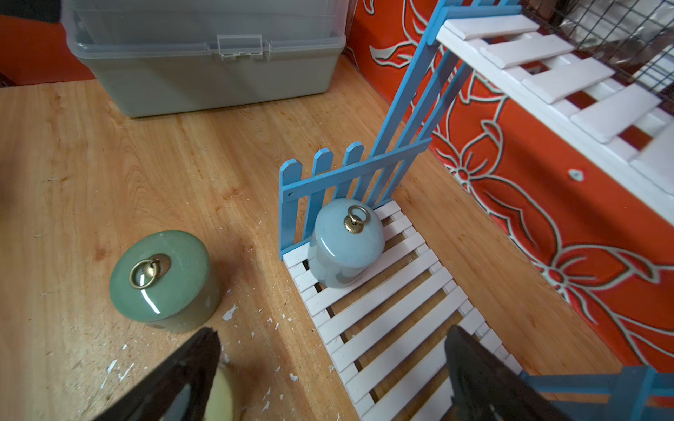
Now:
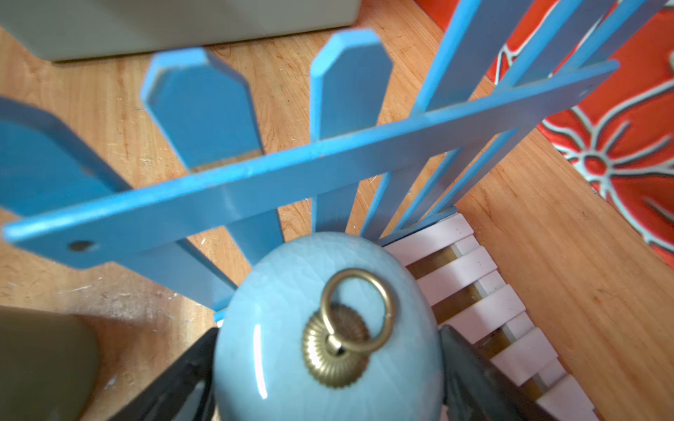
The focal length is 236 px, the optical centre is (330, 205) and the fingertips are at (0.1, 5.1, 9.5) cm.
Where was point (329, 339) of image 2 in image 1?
[352, 220]
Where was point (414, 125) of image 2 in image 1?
[369, 160]
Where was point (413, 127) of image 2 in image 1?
[369, 161]
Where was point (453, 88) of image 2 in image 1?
[380, 152]
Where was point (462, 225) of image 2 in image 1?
[395, 206]
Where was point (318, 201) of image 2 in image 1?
[338, 187]
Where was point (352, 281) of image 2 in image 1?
[355, 209]
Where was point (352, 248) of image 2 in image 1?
[353, 201]
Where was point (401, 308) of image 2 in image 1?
[370, 216]
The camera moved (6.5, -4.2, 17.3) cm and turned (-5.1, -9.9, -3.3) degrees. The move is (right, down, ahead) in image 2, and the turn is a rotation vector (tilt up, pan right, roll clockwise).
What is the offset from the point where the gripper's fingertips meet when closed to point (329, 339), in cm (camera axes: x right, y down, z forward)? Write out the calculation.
Same point in image 1: (352, 220)
Lens distortion: small
Corrected for the turn = (352, 220) rotated by (5.1, 9.9, 3.3) degrees = (394, 202)
Disparity in y = 202 - 339 = -137 px
Pixels from centre = 202 - 205 = -3 px
Depth = (focal length · move down - pixels from centre · move ahead) / disparity = (236 · (-4.2) - (-3) · 17.3) / (-137) = (-991.2 - (-51.9)) / (-137) = -939.3 / (-137) = 6.9 cm
Right of the camera ≈ 0.0 cm
Down from the camera ≈ 3.6 cm
From the fingertips = (right, down, depth) - fingertips = (0.0, 3.6, 6.9) - (0.1, 5.1, 9.5) = (-0.1, -1.5, -2.6) cm
Between the fingers? no
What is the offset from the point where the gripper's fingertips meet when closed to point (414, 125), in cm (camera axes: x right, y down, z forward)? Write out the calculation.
Same point in image 1: (369, 160)
Lens distortion: small, but non-square pixels can throw off triangulation
Depth ≈ 7.8 cm
Right of the camera ≈ 2.8 cm
Down from the camera ≈ -2.5 cm
From the fingertips = (right, down, depth) - fingertips = (2.8, -2.5, 7.8) - (0.1, 5.1, 9.5) = (2.7, -7.6, -1.7) cm
Between the fingers? no
